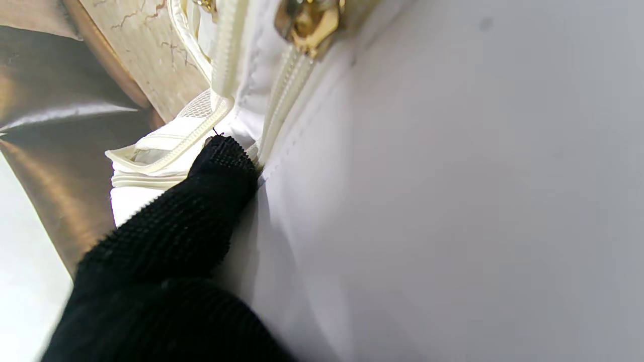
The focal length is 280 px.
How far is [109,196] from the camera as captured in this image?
0.399 metres

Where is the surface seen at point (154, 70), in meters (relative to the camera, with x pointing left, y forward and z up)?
(0.261, 0.445, 0.195)

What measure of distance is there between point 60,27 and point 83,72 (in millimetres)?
131

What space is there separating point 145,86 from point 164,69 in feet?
0.440

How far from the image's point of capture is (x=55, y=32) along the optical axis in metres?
0.511

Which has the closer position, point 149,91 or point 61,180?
point 61,180

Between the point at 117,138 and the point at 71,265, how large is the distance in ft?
0.719

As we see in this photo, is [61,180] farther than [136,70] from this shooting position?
No

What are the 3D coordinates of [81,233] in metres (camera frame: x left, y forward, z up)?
(0.307, 0.359, -0.056)

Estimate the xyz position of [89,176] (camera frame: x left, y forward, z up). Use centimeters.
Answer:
(33.2, 40.1, 2.1)

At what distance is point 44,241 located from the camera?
1.100 ft

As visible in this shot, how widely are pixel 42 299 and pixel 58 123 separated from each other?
0.879 ft

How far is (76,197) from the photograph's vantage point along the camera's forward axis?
0.378 meters

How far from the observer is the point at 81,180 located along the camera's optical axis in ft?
1.287

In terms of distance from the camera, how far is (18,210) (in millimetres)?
338

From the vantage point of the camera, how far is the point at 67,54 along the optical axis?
498mm

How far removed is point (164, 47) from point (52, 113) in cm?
22.3

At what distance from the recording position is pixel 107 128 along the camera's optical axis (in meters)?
0.456

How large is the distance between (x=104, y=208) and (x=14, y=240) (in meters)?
0.096

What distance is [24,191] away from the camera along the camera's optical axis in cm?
35.1
